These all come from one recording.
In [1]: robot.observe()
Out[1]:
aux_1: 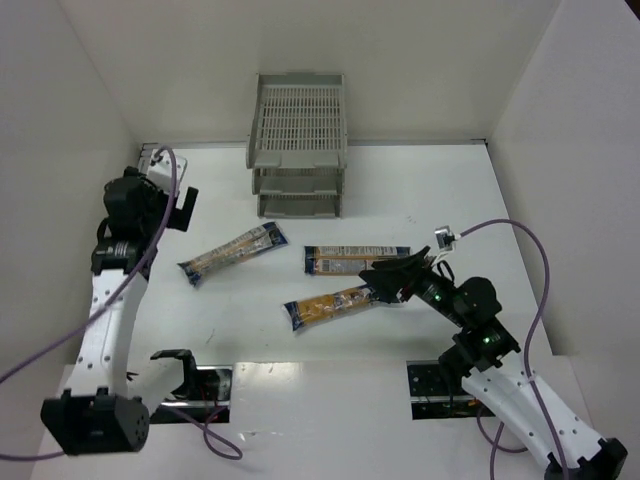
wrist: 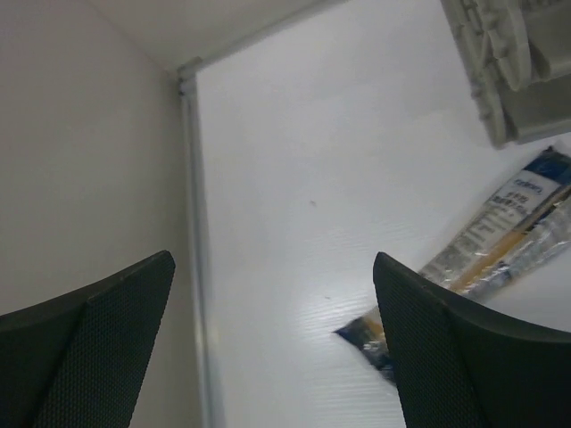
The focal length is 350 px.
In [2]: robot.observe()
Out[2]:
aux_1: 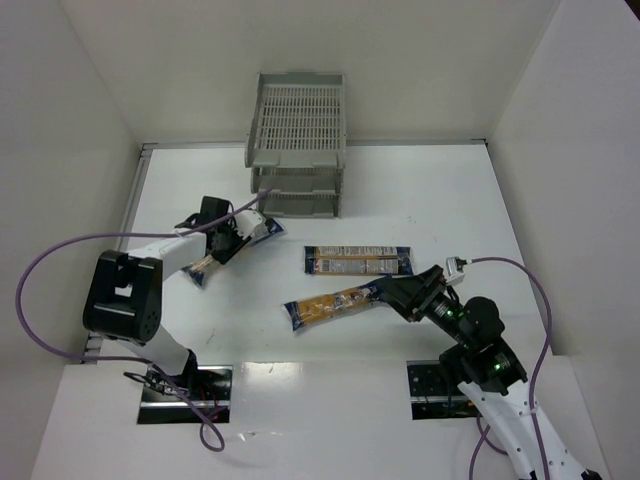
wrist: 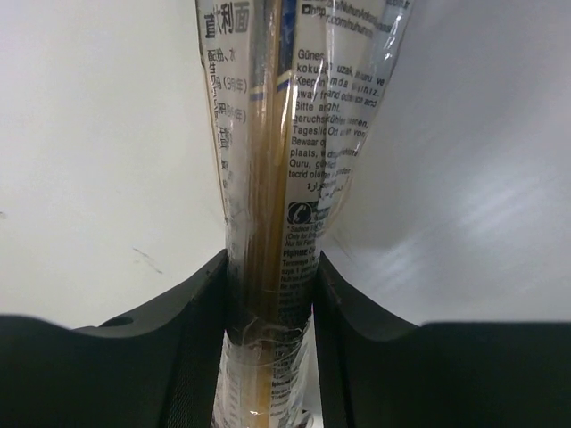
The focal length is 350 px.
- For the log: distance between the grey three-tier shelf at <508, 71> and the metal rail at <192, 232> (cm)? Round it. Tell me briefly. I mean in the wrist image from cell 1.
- Close to 40 cm.
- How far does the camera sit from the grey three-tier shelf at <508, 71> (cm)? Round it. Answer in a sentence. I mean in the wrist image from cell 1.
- That's 27 cm.
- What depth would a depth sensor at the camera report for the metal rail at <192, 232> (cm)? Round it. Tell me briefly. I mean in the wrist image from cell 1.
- 49 cm or so.
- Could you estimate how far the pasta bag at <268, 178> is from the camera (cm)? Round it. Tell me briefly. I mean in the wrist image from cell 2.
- About 10 cm.
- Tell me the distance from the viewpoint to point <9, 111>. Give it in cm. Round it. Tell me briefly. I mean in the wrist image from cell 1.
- 33 cm, roughly.
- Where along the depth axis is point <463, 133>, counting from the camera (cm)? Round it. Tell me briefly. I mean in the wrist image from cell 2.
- Close to 12 cm.
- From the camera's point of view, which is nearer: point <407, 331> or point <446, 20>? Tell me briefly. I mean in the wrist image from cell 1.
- Point <407, 331>.
